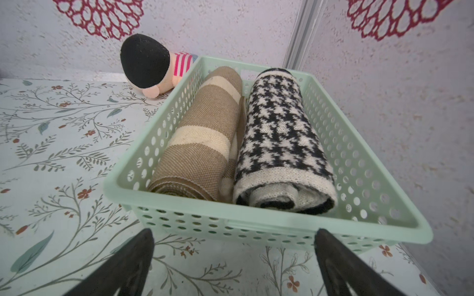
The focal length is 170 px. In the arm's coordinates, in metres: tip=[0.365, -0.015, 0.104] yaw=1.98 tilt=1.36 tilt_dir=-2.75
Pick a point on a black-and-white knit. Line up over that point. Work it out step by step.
Black-and-white knit: at (284, 171)
Going straight down, the gripper lands at: (224, 287)
Gap right in the image ≈ 0.045 m
Gap up in the image ≈ 0.062 m
Image right, in the arm's axes = (cos(yaw), sin(yaw)) = (cos(1.98), sin(1.98)) = (-0.398, 0.917)
Image up, in the arm's axes = (-sin(yaw), cos(yaw)) = (-0.917, -0.398)
Move = gap right × image right + gap up × image up = 0.045 × (-0.398, 0.917) + 0.062 × (-0.917, -0.398) = (-0.075, 0.017) m
New position = tip + move = (0.365, -0.015) + (-0.075, 0.017) = (0.290, 0.002) m
Distance to move = √((-0.075)² + 0.017²) = 0.077 m
Already lined up (within 0.02 m)? 0.077 ≥ 0.02, so no
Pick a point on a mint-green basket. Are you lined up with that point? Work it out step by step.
Mint-green basket: at (376, 216)
Going straight down, the gripper lands at: (224, 287)
Gap right in the image ≈ 0.150 m
Gap up in the image ≈ 0.049 m
Image right, in the arm's axes = (cos(yaw), sin(yaw)) = (cos(1.98), sin(1.98)) = (-0.398, 0.917)
Image up, in the arm's axes = (-sin(yaw), cos(yaw)) = (-0.917, -0.398)
Move = gap right × image right + gap up × image up = 0.150 × (-0.398, 0.917) + 0.049 × (-0.917, -0.398) = (-0.105, 0.118) m
New position = tip + move = (0.365, -0.015) + (-0.105, 0.118) = (0.260, 0.103) m
Distance to move = √((-0.105)² + 0.118²) = 0.158 m
Lined up (within 0.02 m)? 0.158 ≥ 0.02, so no
